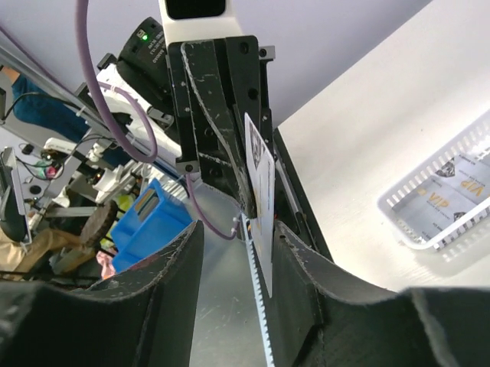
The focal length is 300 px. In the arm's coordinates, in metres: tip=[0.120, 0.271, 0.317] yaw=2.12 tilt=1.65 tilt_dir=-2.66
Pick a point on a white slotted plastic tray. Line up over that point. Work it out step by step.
White slotted plastic tray: at (475, 135)
Where the gripper would land: (424, 365)
Offset right in the picture ≈ 0.173 m
Offset up in the picture ≈ 0.234 m
Picture right, in the arm's axes = (cos(yaw), sin(yaw)) = (cos(2.12), sin(2.12)) = (-0.522, 0.853)
Picture up, in the arm's axes = (-sin(yaw), cos(yaw)) = (-0.853, -0.522)
Move = offset right × picture right + offset up × picture up = 0.173 × (-0.522, 0.853) + 0.234 × (-0.853, -0.522) = (-0.290, 0.025) m
Goal = tip + move = (0.120, 0.271) + (-0.290, 0.025) = (-0.170, 0.296) m
Length of the move = √((-0.290)² + 0.025²) = 0.291 m
Lined up before the move (within 0.02 m)? 0.291 ≥ 0.02, so no
